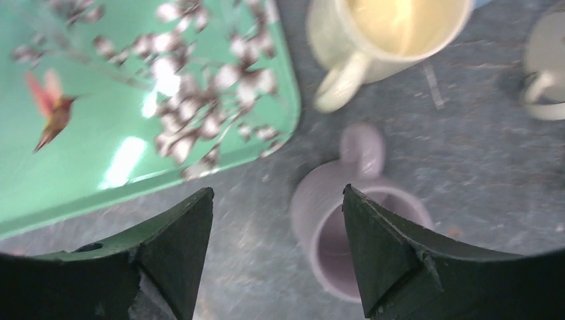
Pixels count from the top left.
**Question:** Direction check: does moving the cream mug at (544, 56) to the handle at (342, 83) mean going left or right in the image?
A. left
B. right
**Answer:** A

**Question:** fingertips past the cream mug at (544, 56) after moving the gripper 12 inches forward?
A. Yes
B. No
**Answer:** A

